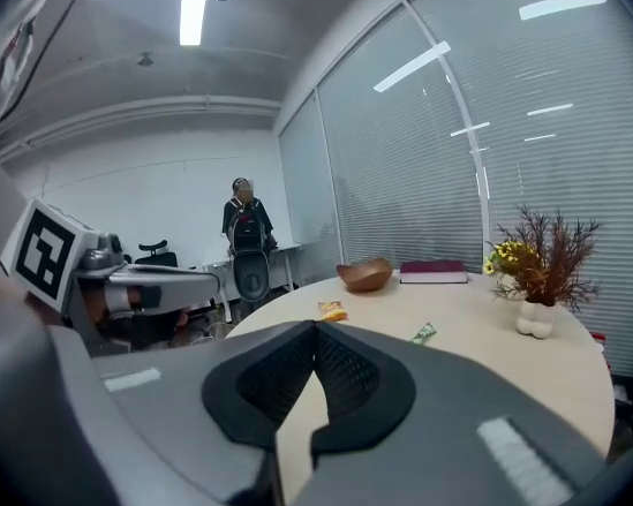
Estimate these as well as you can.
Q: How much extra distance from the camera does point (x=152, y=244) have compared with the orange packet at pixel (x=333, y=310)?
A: 1.27 m.
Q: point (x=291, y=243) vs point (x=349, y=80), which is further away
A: Point (x=291, y=243).
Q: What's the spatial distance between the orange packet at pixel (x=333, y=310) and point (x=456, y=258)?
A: 0.72 m.
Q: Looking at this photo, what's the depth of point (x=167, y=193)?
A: 1.82 m.
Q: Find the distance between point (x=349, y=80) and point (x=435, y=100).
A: 0.77 m.
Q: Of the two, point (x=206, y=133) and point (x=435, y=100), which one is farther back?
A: Point (x=206, y=133).
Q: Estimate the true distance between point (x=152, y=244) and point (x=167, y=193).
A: 0.72 m.
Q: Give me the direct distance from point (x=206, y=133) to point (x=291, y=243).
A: 2.08 m.
